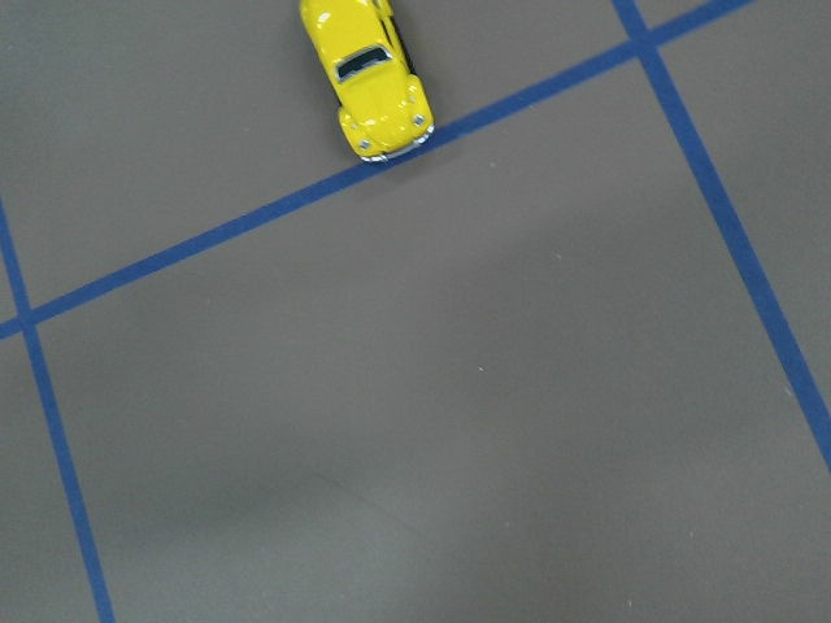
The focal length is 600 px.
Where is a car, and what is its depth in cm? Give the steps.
Position in the image: (384, 116)
Opposite edges: (331, 85), (408, 57)
Span in the image = √((408 − 331)² + (85 − 57)²) = 82 px
True span ≈ 4.2 cm
Depth = focal length × true span ÷ span in the image = 600 × 4.2 ÷ 82 = 30.7 cm
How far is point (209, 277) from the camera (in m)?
0.351
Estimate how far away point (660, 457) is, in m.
0.291
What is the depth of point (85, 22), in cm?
39.0
